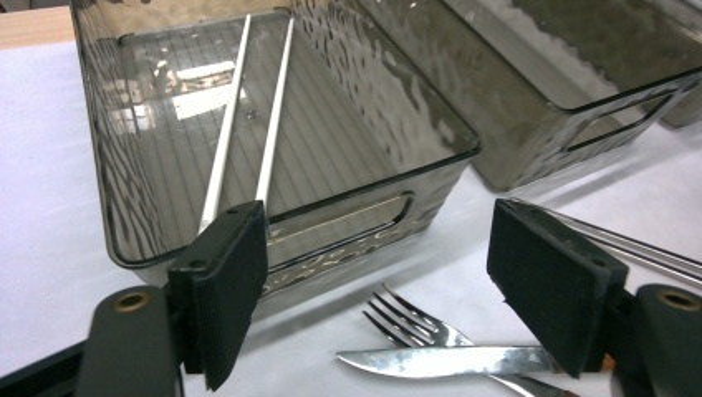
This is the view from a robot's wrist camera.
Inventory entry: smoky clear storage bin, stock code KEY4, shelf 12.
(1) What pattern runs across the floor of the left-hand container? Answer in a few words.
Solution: Parallel straight lines
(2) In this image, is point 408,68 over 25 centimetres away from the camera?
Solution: No.
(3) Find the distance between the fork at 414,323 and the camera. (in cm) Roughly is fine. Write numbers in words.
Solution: Eighteen centimetres.
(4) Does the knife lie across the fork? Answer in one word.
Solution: Yes
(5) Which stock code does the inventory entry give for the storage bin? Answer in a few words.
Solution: KEY4
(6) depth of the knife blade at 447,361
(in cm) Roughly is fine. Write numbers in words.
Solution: Seventeen centimetres.
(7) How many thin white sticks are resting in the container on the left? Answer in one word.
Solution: Two
